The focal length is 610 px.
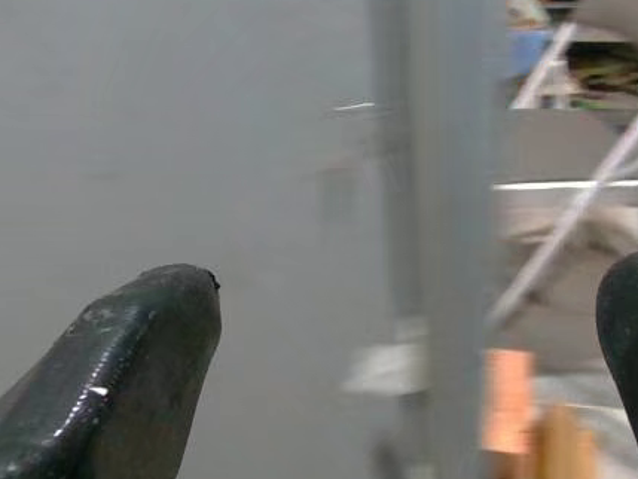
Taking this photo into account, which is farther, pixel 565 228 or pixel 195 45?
pixel 565 228

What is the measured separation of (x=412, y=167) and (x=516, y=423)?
0.658m

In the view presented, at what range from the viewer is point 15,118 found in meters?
0.305

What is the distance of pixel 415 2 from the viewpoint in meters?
0.243

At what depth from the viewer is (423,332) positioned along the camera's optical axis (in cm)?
32.7

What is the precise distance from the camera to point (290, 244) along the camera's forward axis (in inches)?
12.17

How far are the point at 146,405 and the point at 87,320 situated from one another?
0.013 m

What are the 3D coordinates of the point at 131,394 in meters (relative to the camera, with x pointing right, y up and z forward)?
(-0.021, -0.018, 0.068)

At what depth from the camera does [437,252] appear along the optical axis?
30.1 centimetres

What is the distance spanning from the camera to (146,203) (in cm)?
31.4

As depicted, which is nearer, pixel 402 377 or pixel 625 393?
pixel 625 393

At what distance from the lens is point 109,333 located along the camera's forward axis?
7.1 centimetres

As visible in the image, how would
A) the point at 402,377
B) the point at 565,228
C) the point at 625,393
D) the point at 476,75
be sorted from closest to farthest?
the point at 625,393 < the point at 476,75 < the point at 402,377 < the point at 565,228

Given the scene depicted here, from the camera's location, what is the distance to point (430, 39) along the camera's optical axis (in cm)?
24.8

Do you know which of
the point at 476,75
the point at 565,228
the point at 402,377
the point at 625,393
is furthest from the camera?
the point at 565,228

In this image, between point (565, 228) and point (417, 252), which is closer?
point (417, 252)

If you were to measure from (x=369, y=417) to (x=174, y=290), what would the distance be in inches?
11.91

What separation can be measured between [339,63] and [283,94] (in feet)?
0.094

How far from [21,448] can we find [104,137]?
262mm

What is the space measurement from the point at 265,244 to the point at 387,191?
0.070m

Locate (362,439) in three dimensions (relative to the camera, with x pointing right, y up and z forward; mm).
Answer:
(27, -128, 376)

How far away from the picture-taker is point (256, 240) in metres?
0.311

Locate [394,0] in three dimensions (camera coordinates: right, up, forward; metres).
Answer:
(0.031, 0.096, 0.244)
